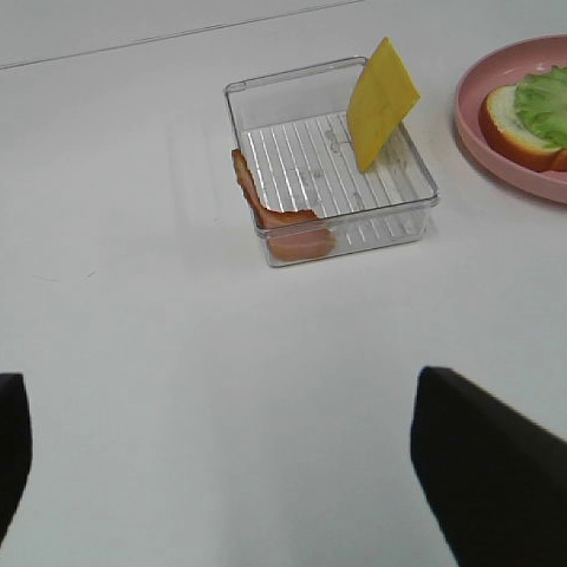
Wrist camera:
Question: L/R offset to the cheese from the tips, in m? Round it.
Answer: Right 0.14 m

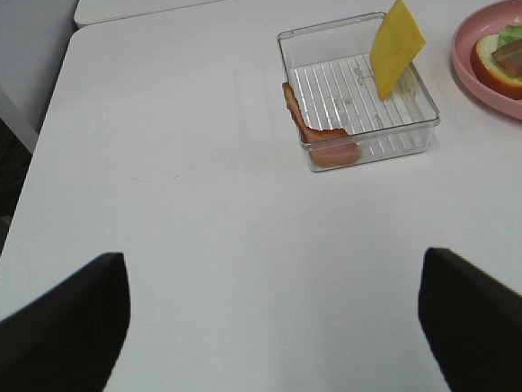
Question: L/R offset to the bread slice near <489, 72> from the tips, in m? Round it.
Answer: Right 0.24 m

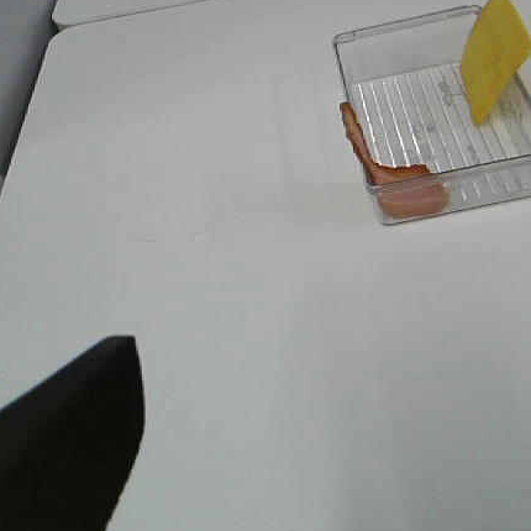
Question: L/R offset to the cheese from the tips, in m? Round it.
Answer: Right 0.13 m

